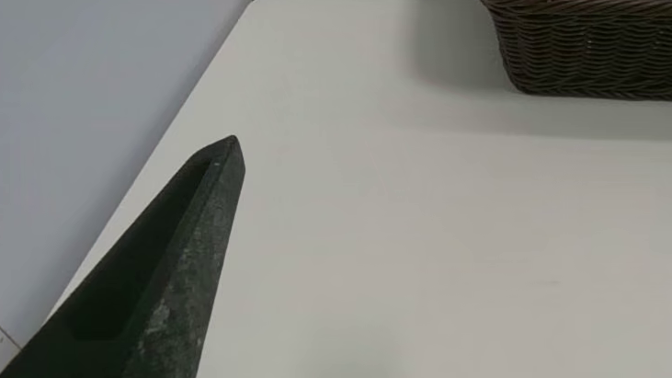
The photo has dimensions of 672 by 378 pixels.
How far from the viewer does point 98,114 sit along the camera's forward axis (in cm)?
40.1

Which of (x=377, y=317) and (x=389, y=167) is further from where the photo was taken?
(x=389, y=167)

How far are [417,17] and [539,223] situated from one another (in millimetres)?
267

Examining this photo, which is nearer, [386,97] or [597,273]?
[597,273]

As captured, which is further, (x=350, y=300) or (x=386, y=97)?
(x=386, y=97)

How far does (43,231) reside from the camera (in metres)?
0.359

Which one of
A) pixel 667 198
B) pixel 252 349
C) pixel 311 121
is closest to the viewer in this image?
pixel 252 349

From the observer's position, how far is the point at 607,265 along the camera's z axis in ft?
1.065

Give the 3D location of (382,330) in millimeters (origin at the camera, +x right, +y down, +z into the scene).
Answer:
(26, 75, 317)

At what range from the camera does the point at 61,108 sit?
14.39 inches

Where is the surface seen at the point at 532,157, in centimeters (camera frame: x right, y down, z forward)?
(13.5, -2.1, 39.3)

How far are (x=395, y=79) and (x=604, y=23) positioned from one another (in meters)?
0.172

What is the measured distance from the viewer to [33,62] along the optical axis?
0.342 meters

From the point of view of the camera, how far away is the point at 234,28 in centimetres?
56.4

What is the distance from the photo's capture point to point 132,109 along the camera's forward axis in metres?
0.438

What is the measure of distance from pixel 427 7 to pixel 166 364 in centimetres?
52.0

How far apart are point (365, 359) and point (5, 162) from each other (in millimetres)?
212

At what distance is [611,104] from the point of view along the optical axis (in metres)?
0.422

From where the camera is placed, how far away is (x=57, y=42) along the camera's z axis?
0.358 m

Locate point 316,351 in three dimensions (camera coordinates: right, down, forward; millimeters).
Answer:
(-9, 84, 315)

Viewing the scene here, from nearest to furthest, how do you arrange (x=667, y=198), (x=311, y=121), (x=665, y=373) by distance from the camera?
(x=665, y=373), (x=667, y=198), (x=311, y=121)

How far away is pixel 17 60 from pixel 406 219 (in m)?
0.231

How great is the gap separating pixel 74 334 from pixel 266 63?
455 mm
